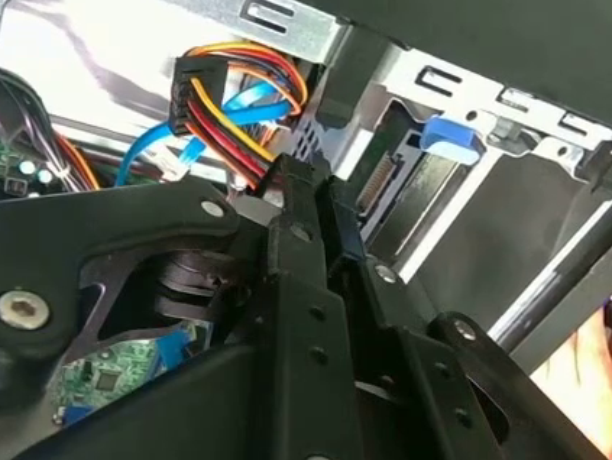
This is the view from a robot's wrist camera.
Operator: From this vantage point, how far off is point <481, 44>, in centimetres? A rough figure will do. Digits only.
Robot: 14
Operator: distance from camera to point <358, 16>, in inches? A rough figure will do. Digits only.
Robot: 5
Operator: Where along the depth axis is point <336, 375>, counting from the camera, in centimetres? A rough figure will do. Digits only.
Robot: 8
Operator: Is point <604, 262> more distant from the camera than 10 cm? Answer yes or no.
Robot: Yes.
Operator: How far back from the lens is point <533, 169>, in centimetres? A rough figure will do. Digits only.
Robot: 24
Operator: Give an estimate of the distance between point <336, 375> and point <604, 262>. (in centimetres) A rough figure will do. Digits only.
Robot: 15
